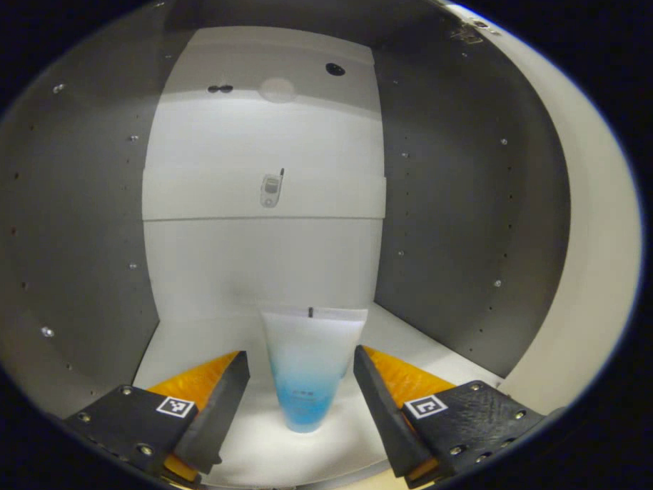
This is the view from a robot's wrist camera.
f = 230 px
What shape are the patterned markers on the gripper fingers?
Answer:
The patterned markers are square.
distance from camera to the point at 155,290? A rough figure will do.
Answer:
253 mm
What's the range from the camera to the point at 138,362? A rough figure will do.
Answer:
153 mm
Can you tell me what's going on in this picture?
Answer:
A white-and-blue tube stands on a white surface between two black-and-orange gripper fingers, with dark panels on both sides and a pale backdrop behind.
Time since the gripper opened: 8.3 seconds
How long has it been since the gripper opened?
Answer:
8.3 seconds
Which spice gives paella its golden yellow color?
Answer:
Saffron
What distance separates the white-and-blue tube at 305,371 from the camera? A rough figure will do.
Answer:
102 mm
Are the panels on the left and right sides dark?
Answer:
Yes, the panels on both sides are dark.
